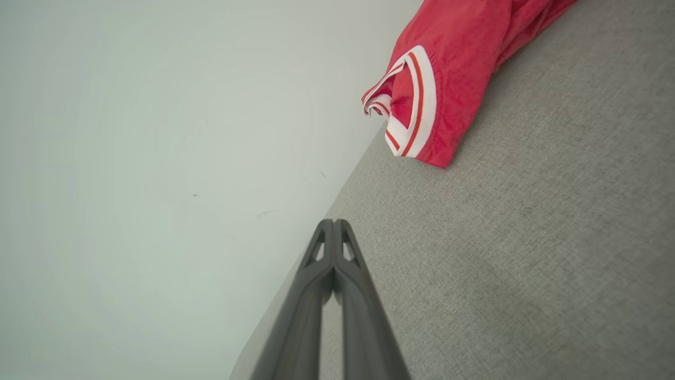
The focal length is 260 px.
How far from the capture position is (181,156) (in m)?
0.450

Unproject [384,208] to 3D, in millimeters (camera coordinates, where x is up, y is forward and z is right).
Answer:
(-21, 301, 56)

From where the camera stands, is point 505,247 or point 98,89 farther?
point 98,89

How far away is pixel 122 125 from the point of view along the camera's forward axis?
425 millimetres

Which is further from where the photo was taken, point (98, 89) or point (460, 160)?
point (98, 89)

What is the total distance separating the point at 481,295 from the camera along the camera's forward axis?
156 millimetres

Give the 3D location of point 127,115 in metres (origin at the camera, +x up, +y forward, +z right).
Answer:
(0.126, 0.423, -0.350)

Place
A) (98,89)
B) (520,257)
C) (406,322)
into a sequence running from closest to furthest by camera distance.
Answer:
(520,257) < (406,322) < (98,89)

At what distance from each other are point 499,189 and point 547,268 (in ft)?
0.192

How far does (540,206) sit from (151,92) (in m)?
0.532

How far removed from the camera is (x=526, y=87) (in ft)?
0.618

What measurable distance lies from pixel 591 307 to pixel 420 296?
0.107 metres

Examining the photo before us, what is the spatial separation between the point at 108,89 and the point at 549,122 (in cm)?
58.1

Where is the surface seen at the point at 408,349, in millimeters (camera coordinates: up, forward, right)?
(-118, 190, 54)

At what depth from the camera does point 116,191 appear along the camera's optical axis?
44.7 cm

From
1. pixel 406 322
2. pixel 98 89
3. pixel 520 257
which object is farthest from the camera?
pixel 98 89

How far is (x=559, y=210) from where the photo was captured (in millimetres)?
135

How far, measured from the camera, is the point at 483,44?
0.171 meters

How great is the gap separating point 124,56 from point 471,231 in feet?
1.788

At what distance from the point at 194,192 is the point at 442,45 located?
1.499ft

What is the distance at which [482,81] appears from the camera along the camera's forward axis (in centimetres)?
17.8

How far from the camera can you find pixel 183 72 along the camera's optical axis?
0.419 meters

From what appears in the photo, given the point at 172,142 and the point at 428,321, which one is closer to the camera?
the point at 428,321
